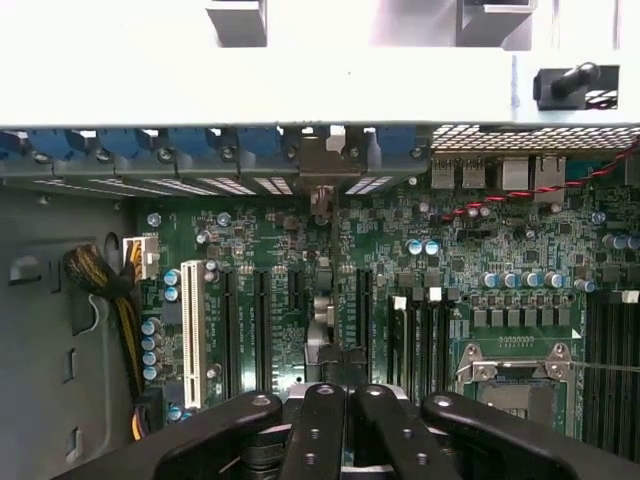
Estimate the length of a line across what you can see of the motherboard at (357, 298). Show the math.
Real span ≈ 27.4 cm
Opposite edges: (142, 290), (586, 308)
Span in the image = √((586 − 142)² + (308 − 290)²) = 444 px
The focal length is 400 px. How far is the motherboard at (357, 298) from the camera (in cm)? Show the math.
Depth = focal length × real span / span in the image = 400 × 27.4 / 444 = 24.7 cm
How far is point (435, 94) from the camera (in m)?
0.087
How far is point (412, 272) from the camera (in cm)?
23.9
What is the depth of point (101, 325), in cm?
20.7
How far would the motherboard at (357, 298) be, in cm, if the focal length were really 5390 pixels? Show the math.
Depth = focal length × real span / span in the image = 5390 × 27.4 / 444 = 332.6 cm
